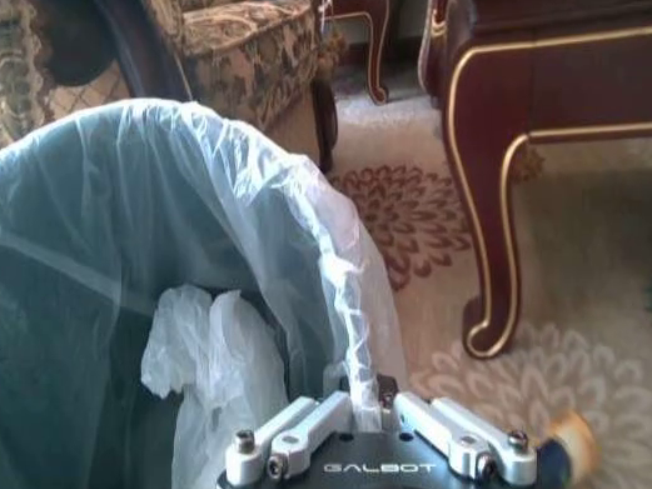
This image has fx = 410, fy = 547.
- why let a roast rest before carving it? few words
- so it keeps its juices
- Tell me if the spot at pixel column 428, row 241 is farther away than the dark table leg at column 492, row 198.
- Yes.
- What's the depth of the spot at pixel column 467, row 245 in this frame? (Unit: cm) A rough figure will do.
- Around 96 centimetres.
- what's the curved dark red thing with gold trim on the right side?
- furniture leg
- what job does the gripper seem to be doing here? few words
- handling a trash bin liner
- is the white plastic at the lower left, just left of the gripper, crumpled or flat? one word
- crumpled
